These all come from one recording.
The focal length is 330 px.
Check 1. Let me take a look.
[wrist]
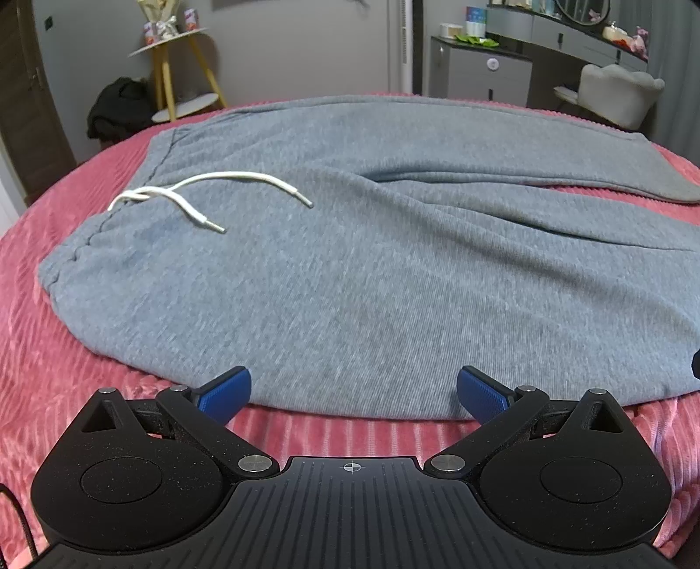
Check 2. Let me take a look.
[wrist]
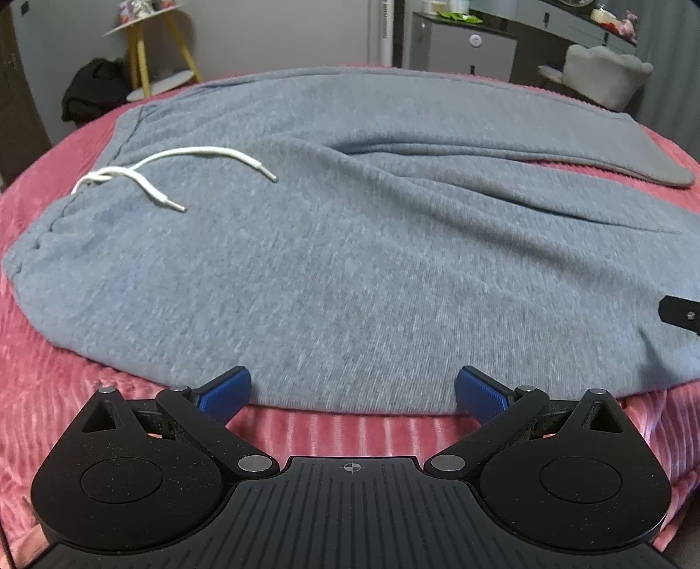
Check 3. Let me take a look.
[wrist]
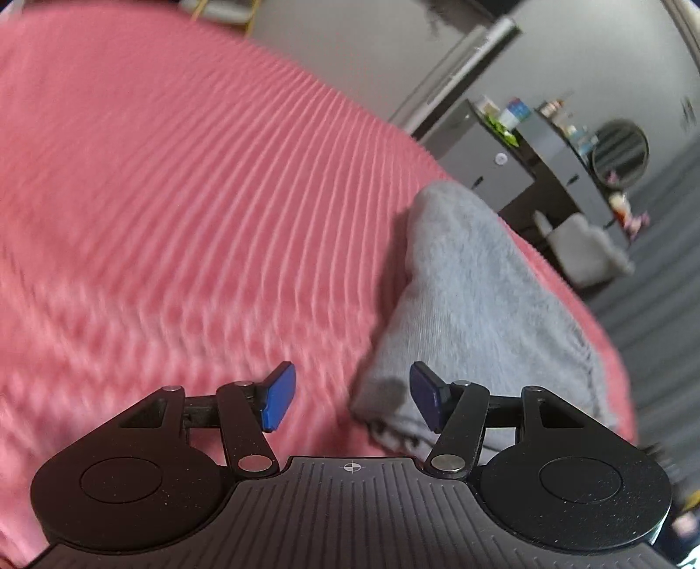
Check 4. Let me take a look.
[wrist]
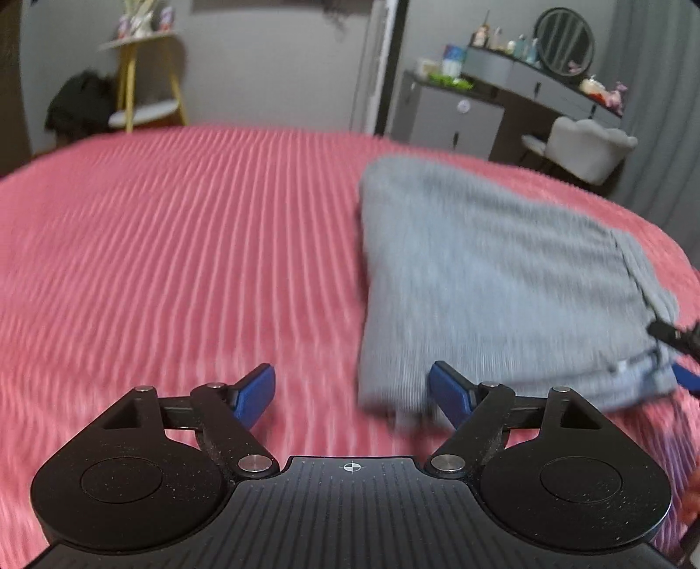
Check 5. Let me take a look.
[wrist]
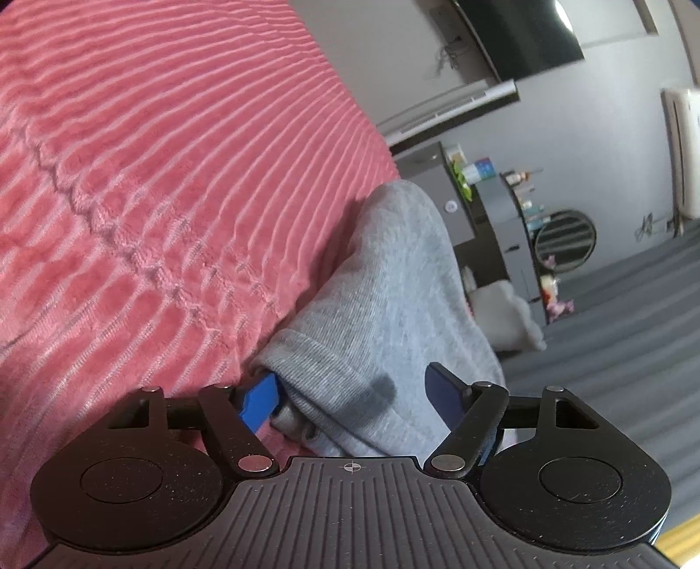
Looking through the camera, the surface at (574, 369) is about 146 cm away.
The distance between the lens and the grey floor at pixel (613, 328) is 146 cm.
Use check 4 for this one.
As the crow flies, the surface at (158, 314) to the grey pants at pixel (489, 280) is 23 cm.
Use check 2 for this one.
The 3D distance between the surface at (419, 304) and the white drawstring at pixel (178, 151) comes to 28 cm.
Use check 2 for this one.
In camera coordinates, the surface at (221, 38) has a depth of 126 cm.
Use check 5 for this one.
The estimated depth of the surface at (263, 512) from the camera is 5 cm.
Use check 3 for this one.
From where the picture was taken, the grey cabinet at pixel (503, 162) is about 125 cm away.
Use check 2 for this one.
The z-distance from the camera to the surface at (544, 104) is 43 cm.
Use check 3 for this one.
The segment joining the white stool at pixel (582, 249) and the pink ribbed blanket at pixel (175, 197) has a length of 158 cm.
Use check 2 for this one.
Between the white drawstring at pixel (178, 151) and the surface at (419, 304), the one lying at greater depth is the white drawstring at pixel (178, 151).
